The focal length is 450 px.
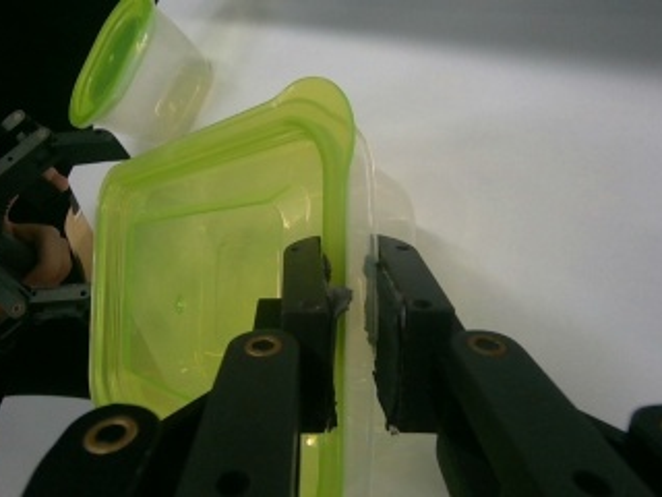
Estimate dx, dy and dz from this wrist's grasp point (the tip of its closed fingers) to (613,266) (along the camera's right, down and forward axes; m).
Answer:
(0.073, -0.002, 0.012)

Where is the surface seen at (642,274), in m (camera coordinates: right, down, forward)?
(0.080, 0.007, 0.120)

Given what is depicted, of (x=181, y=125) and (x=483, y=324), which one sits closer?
(x=483, y=324)

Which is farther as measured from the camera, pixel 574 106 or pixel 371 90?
pixel 371 90

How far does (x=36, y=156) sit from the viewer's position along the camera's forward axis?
0.828 ft

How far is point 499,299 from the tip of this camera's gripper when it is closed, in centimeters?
5.8

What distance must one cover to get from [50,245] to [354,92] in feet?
0.75

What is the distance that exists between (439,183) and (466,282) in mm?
40

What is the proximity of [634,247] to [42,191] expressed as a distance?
29.3cm

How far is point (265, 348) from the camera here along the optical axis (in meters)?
0.07

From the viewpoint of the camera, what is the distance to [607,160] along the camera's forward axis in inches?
5.25

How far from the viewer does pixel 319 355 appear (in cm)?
7.9

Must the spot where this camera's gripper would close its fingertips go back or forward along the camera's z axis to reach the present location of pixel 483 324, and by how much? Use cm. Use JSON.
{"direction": "forward", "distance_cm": 3.0}

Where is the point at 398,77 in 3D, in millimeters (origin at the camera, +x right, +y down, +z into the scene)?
(29, -74, 197)

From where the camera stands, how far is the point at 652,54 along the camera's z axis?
0.439 ft

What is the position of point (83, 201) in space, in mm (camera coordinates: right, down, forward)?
(-229, -43, 403)

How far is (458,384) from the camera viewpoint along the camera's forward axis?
0.07 m

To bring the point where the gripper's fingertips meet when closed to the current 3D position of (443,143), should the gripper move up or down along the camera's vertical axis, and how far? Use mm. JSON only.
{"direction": "up", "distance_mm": 46}

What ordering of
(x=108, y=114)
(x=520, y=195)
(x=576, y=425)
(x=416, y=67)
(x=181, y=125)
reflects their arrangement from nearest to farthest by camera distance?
(x=576, y=425) < (x=520, y=195) < (x=416, y=67) < (x=108, y=114) < (x=181, y=125)

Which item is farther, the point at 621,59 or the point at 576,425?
the point at 621,59

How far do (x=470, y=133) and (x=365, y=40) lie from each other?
0.09 m

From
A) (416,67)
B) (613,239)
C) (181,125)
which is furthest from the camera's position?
(181,125)

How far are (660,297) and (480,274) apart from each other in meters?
0.05

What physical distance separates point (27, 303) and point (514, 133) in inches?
9.52

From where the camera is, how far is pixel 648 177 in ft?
0.41

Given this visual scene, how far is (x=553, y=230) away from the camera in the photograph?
0.451 ft

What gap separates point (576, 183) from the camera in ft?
0.45
